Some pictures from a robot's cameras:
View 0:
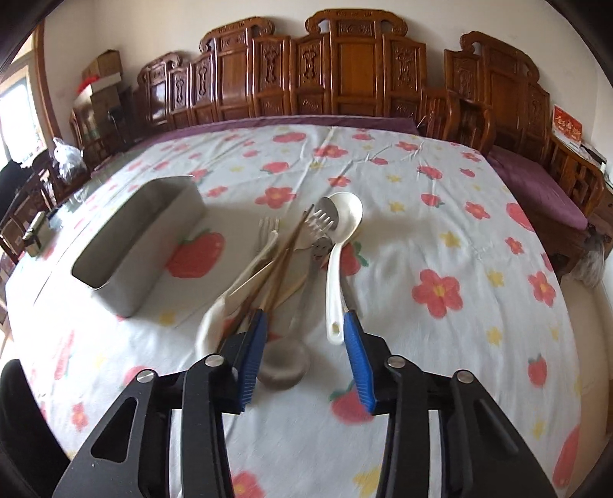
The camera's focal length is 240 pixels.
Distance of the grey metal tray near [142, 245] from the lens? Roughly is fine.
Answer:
~21 centimetres.
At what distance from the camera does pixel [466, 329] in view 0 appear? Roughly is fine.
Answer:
~17 centimetres.
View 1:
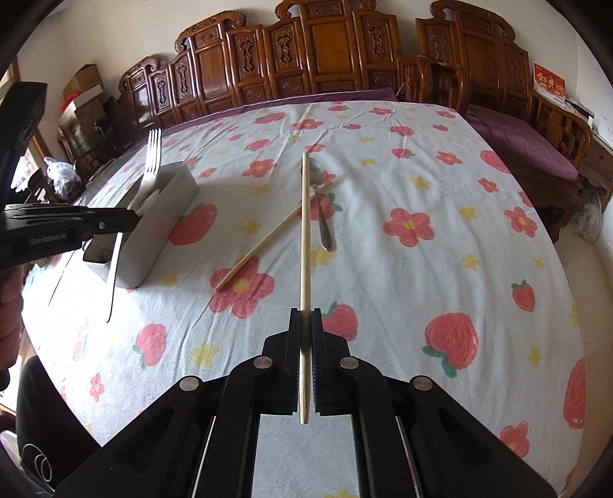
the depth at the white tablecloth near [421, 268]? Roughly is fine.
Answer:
~20 centimetres.
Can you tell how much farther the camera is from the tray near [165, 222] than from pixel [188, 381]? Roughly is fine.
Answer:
~21 centimetres.
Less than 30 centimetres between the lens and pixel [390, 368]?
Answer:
Yes.
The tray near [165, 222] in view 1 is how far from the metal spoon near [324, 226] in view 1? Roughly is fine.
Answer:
~21 centimetres.
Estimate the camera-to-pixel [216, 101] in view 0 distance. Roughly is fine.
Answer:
~115 centimetres.
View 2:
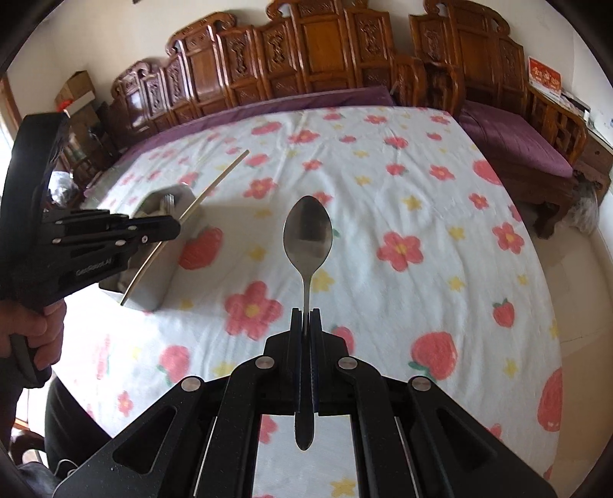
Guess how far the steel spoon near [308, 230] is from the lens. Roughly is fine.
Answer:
~14 centimetres.
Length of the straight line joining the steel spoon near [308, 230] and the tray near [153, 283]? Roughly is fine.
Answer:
~24 centimetres.
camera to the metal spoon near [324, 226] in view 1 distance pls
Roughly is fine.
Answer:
~25 centimetres.
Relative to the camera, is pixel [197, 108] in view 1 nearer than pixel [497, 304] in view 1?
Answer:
No.
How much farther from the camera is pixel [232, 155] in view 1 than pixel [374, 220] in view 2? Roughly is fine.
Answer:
11 centimetres.
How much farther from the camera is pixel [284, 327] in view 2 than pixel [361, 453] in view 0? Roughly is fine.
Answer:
11 centimetres.
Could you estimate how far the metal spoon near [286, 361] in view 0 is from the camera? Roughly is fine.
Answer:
~16 centimetres.
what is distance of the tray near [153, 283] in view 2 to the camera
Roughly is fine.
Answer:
~26 centimetres.
